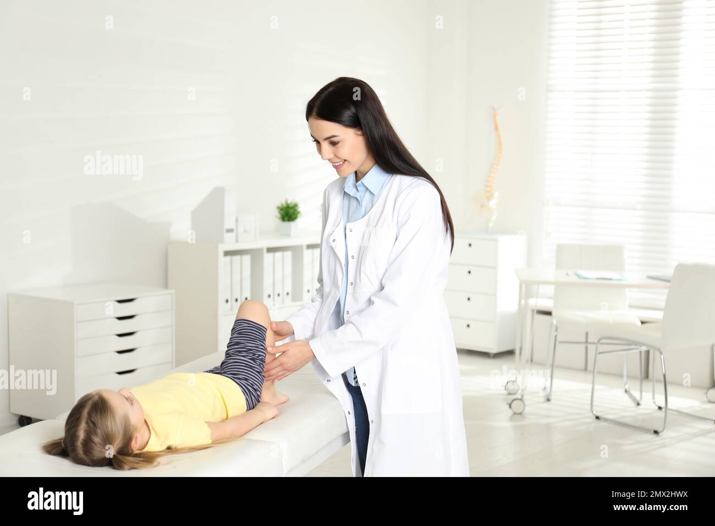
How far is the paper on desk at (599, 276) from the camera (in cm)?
397.7
